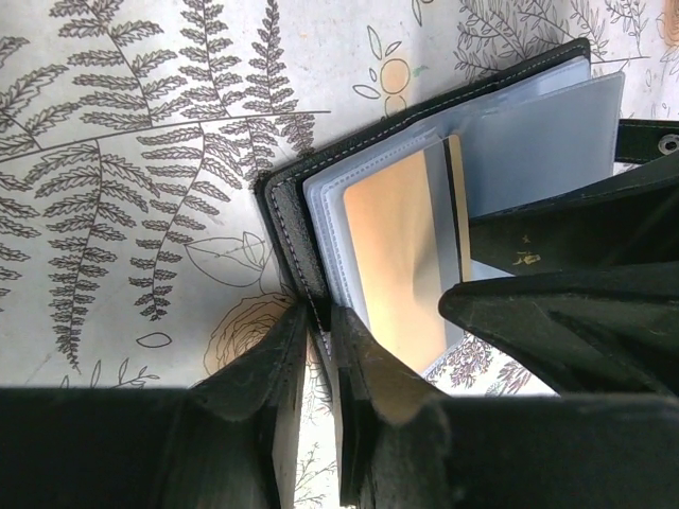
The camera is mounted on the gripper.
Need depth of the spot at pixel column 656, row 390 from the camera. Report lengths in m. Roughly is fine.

Close to 0.13 m.

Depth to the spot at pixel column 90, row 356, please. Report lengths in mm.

About 115 mm.

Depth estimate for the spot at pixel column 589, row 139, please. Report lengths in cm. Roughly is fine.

The camera is 18 cm from the spot at pixel column 589, row 139.

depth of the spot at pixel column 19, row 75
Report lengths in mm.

Its depth is about 92 mm.

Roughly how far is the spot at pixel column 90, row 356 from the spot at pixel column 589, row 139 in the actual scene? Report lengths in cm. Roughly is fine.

Roughly 18 cm in a straight line.

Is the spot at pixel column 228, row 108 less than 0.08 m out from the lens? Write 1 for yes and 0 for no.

0

